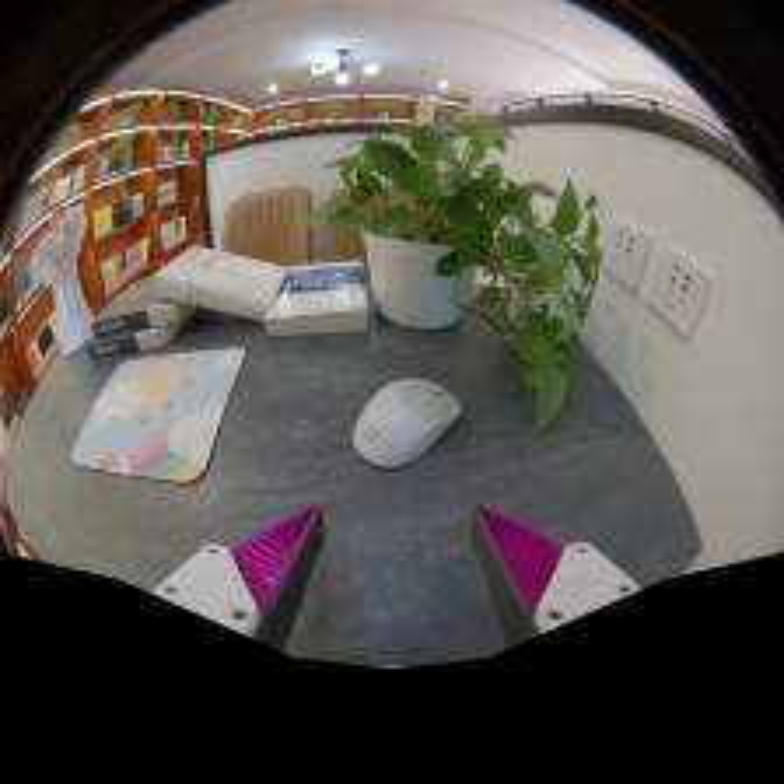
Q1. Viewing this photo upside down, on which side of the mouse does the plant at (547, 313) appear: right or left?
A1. left

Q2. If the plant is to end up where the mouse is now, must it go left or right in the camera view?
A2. left

